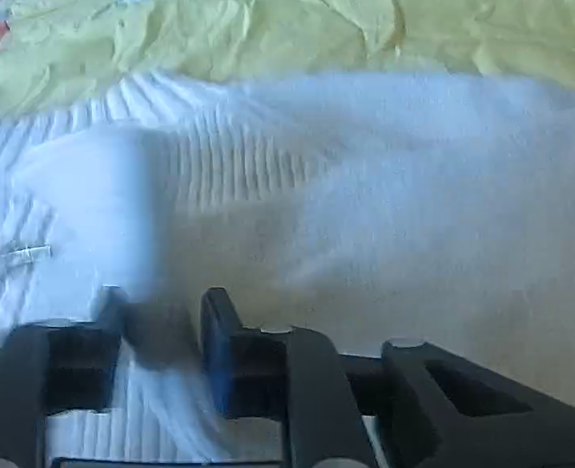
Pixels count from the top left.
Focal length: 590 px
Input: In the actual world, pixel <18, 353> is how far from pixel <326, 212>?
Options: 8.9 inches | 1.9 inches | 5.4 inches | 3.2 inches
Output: 5.4 inches
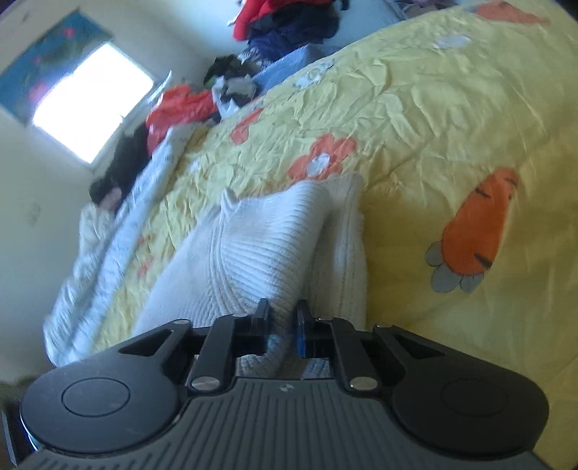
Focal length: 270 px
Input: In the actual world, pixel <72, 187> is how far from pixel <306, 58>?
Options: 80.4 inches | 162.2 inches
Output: 80.4 inches
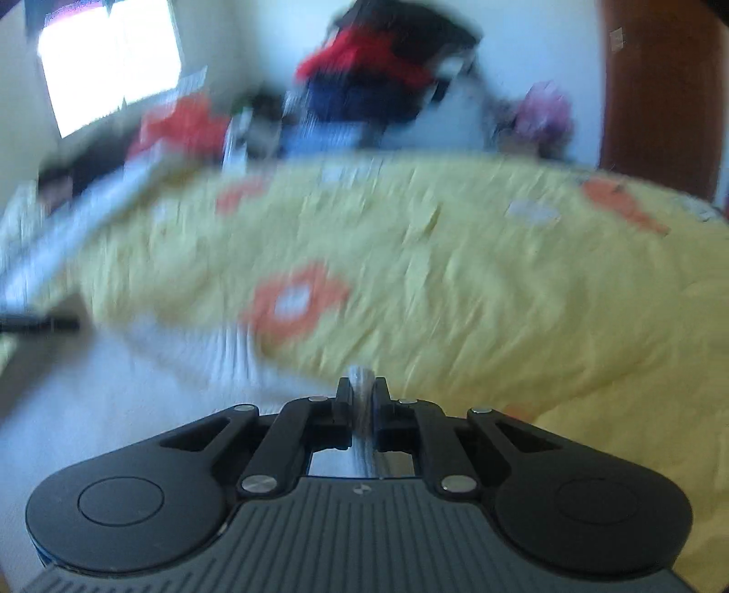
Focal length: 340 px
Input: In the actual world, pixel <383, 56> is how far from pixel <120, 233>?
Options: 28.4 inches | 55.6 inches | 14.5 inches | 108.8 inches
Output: 55.6 inches
